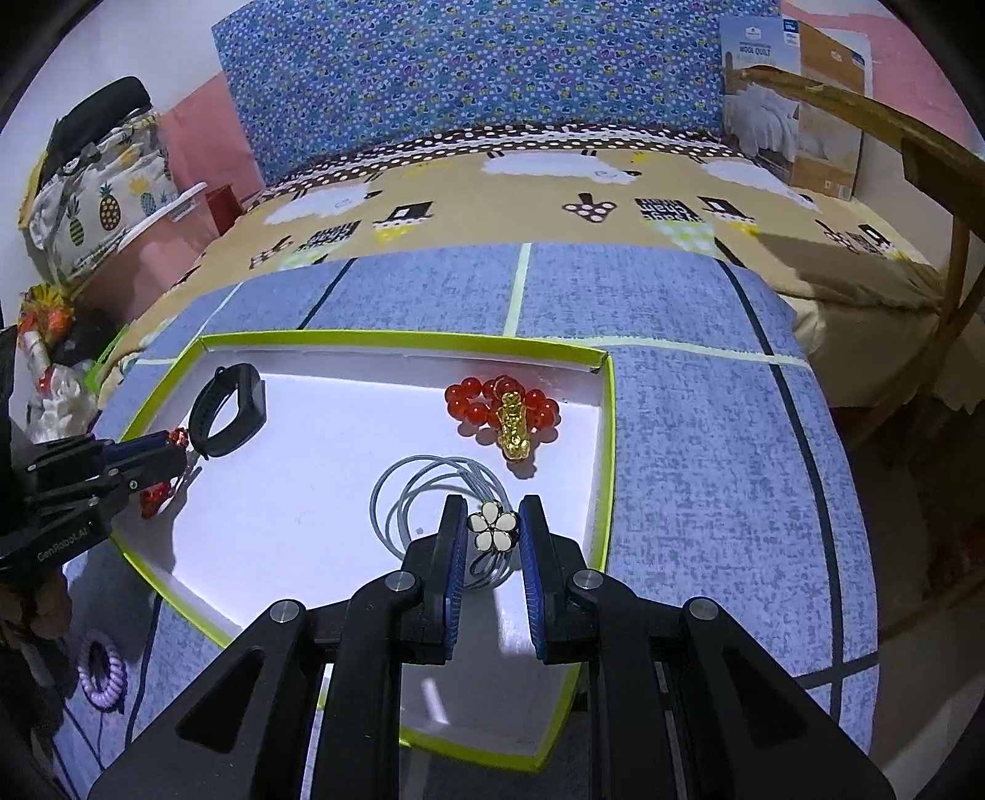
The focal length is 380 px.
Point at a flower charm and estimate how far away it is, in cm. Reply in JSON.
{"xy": [494, 526], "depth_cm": 12.1}
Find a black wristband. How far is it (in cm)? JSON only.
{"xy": [241, 379], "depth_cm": 19.4}
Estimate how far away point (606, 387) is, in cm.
14.7
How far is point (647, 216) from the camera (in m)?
0.460
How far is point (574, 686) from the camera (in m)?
0.078
